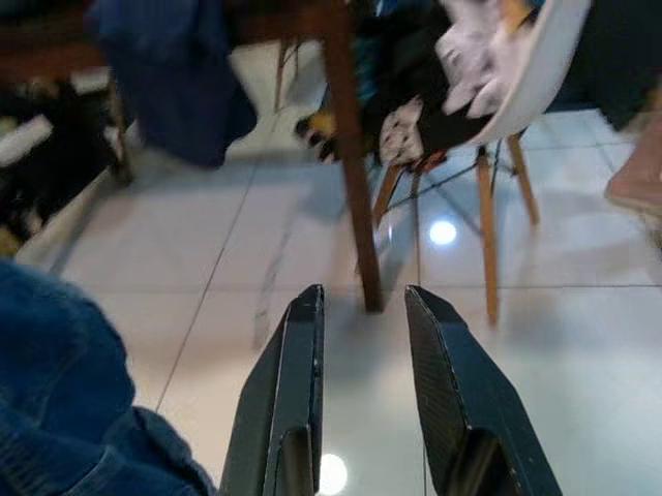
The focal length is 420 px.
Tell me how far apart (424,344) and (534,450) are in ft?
0.102

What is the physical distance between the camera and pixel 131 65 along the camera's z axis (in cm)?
56.7

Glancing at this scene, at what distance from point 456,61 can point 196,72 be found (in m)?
0.355

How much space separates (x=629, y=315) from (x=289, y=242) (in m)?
0.809

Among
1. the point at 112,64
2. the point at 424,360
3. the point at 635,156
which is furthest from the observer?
the point at 635,156

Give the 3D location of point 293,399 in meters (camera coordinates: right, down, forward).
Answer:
(-0.006, 0.026, 0.071)

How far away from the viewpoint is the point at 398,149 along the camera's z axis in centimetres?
65.1

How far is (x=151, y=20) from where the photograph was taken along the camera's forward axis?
52.4 cm

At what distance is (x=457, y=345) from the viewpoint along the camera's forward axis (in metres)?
0.082

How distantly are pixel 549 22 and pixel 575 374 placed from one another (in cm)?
62.8

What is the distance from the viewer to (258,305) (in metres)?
1.046

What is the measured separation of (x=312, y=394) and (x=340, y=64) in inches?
23.21

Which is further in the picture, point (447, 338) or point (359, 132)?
point (359, 132)

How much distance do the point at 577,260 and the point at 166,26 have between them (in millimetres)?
952

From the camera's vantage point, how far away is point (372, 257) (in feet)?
2.804

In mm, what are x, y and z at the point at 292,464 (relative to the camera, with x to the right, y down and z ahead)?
(-6, 35, 66)

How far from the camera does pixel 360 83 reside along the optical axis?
0.670m

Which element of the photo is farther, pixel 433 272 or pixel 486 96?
pixel 433 272

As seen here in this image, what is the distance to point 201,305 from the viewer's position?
3.535ft

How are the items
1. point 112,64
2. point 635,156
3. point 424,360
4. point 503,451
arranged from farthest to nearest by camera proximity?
1. point 635,156
2. point 112,64
3. point 424,360
4. point 503,451

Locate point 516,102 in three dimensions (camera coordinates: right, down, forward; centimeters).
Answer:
(26.7, -20.1, 60.2)

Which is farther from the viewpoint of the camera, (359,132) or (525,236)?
(525,236)

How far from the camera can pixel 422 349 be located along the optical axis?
94 millimetres
